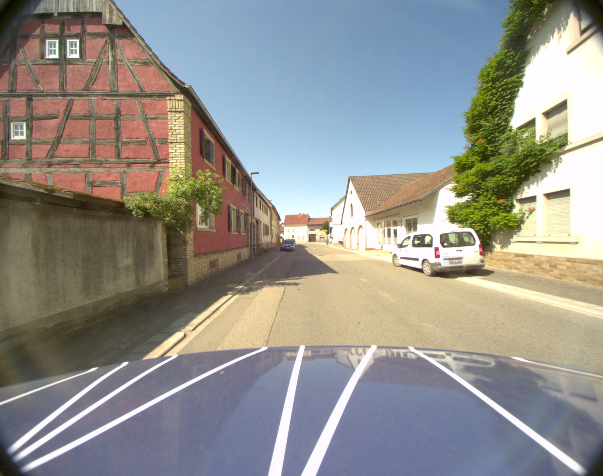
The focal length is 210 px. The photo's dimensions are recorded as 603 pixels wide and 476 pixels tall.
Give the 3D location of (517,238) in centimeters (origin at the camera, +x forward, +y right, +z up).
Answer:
(791, 802, 6)

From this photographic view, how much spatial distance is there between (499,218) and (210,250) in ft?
38.1

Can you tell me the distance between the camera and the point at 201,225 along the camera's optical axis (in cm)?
849

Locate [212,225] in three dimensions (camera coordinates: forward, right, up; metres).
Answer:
(9.14, -3.91, 0.64)

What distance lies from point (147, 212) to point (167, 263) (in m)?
1.62

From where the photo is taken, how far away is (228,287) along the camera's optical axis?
727 centimetres

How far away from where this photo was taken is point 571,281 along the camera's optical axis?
6094 mm

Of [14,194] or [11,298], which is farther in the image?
[14,194]

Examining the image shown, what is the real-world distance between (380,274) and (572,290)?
533 centimetres

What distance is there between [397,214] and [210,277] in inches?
641

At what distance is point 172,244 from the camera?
250 inches

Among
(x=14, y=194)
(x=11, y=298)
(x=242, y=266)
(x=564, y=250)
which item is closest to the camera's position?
(x=11, y=298)

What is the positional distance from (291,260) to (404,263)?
8.51m

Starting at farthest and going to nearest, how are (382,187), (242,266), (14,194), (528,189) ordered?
(382,187)
(242,266)
(528,189)
(14,194)

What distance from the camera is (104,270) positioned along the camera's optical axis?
402 centimetres

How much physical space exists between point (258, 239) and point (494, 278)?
18.6m

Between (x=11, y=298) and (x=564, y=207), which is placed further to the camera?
(x=564, y=207)

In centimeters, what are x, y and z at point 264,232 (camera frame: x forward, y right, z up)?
(2481, -445, 96)

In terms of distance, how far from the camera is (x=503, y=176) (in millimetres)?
8239

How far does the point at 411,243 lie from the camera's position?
9.18m

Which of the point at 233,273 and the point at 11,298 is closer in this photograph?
the point at 11,298

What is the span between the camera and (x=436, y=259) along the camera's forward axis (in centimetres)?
751

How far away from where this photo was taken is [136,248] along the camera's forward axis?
4.83m
